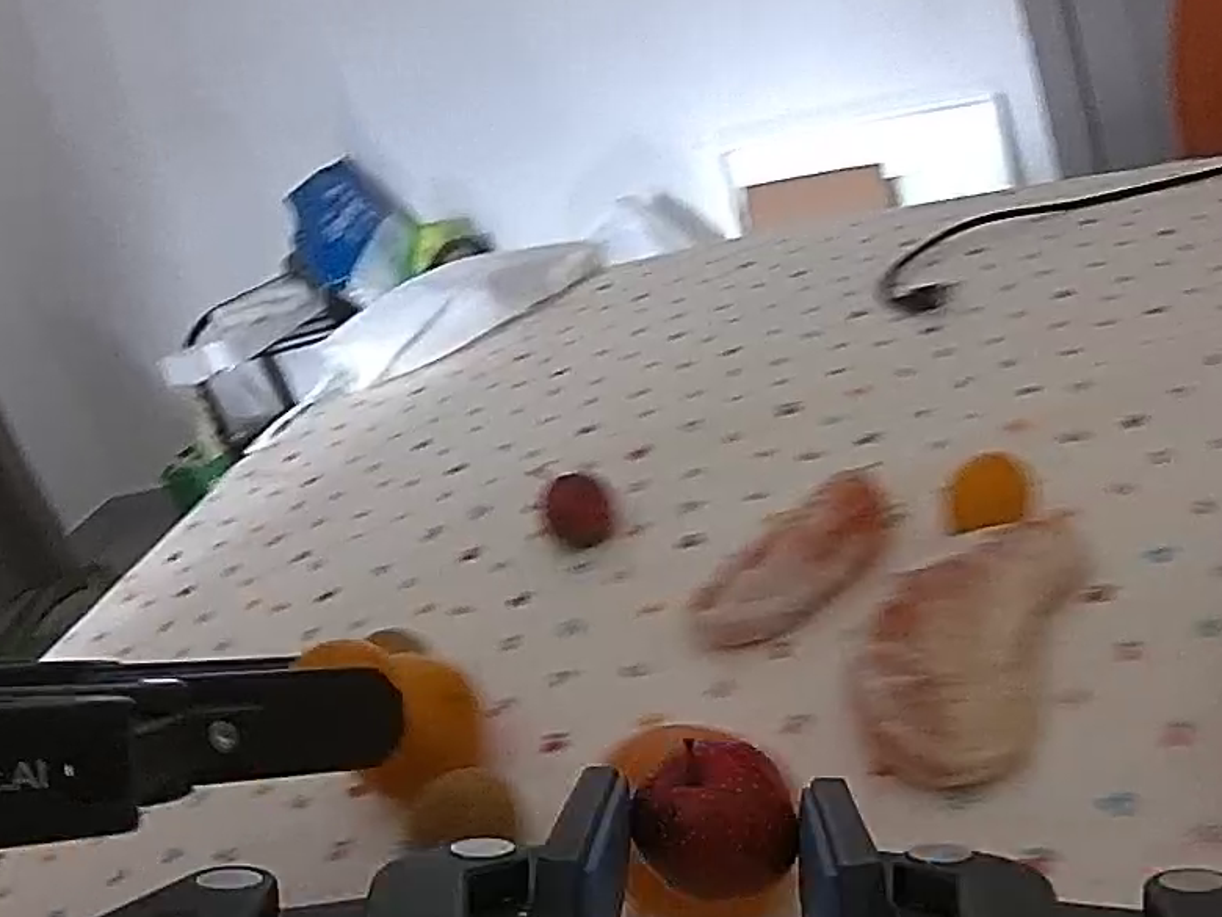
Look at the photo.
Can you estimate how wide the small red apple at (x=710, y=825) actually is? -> About 1.8 centimeters.
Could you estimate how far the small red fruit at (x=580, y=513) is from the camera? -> About 37.4 centimeters.
